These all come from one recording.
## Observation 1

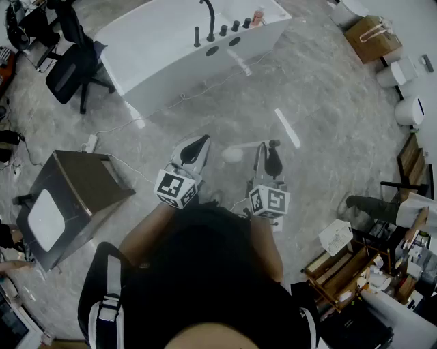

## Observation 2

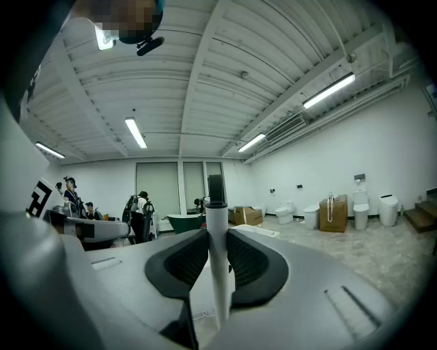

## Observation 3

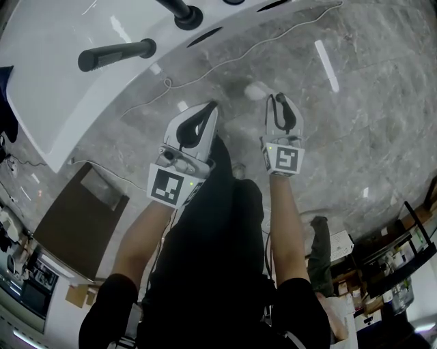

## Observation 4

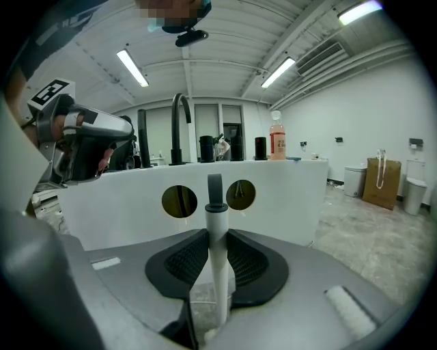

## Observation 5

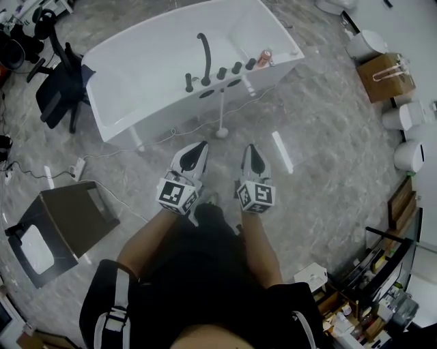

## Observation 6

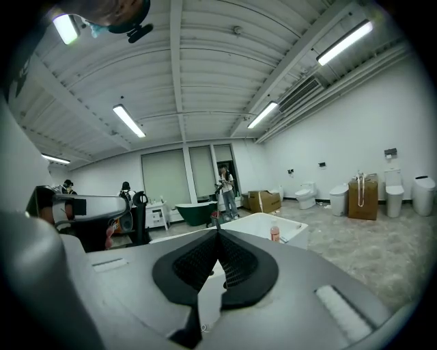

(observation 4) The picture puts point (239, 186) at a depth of 1.1 feet.
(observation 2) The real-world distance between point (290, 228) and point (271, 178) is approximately 6.3 feet.
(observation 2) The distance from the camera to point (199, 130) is 8.2 feet.
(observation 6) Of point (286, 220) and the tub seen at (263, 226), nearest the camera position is point (286, 220).
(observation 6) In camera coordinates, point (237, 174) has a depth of 11.9 feet.
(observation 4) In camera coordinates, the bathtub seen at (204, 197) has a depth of 1.0 feet.
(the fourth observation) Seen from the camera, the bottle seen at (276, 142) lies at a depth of 1.1 feet.
